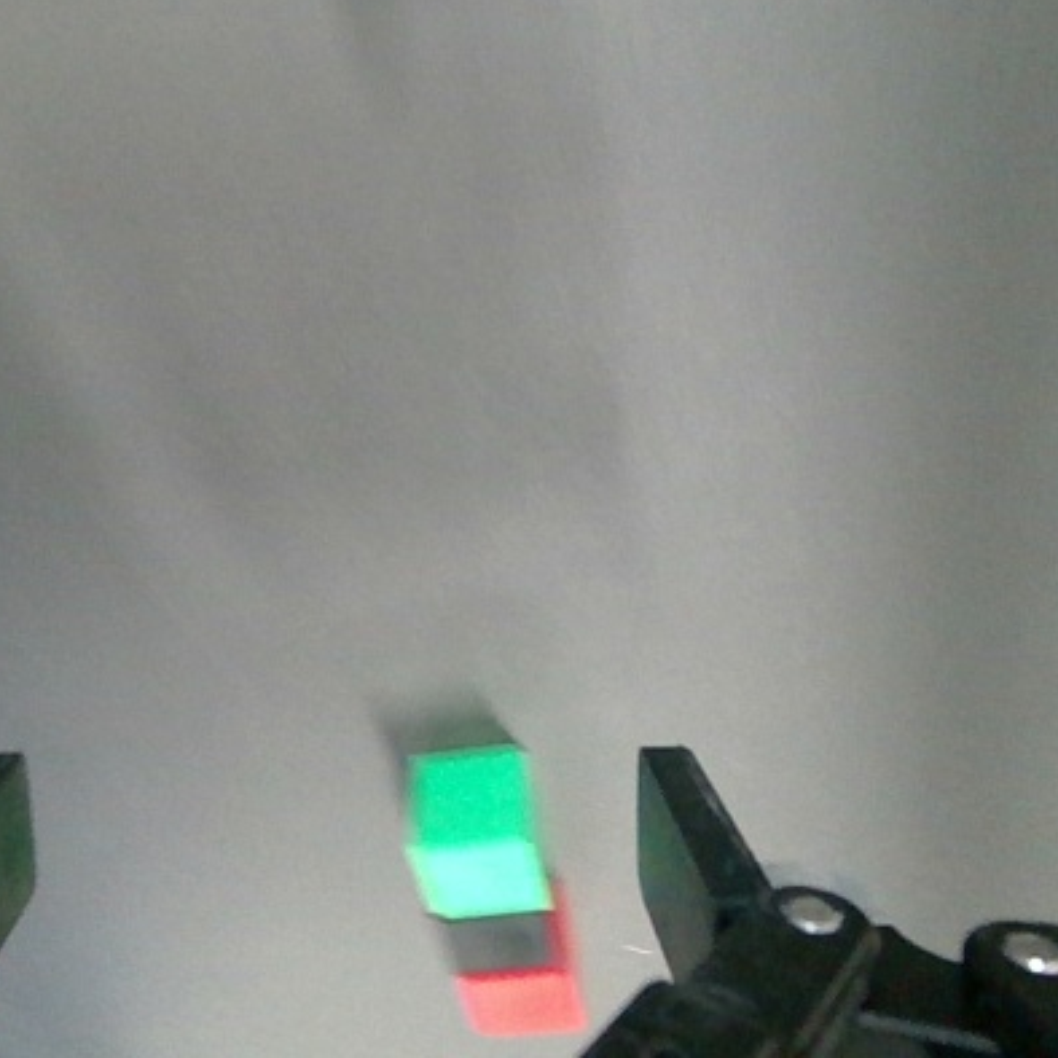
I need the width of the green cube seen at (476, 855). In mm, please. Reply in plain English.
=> The green cube seen at (476, 855) is approximately 37 millimetres in width.
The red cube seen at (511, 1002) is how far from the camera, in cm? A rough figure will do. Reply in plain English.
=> The range from the camera to the red cube seen at (511, 1002) is 37 centimetres.
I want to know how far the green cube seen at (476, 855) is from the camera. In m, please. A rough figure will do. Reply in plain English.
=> From the lens, the green cube seen at (476, 855) is about 0.30 metres away.
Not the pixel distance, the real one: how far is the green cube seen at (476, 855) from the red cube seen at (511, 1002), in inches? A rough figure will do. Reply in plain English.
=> Measured in 3D, the distance from the green cube seen at (476, 855) to the red cube seen at (511, 1002) is 5 inches.
